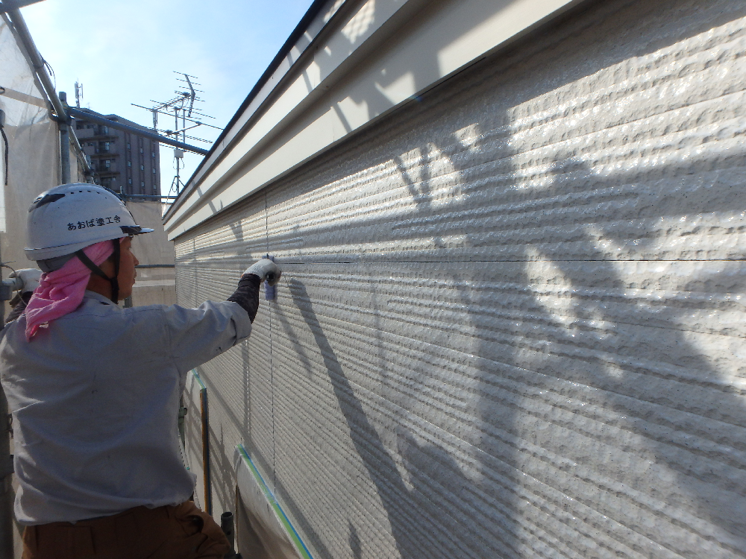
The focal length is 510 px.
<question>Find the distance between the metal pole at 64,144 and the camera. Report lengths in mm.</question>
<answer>4011 mm</answer>
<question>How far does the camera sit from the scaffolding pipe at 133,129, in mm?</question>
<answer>5053 mm</answer>
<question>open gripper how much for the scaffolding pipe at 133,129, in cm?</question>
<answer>5.7 cm</answer>
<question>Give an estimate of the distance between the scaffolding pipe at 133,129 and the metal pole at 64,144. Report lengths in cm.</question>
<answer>112.7 cm</answer>
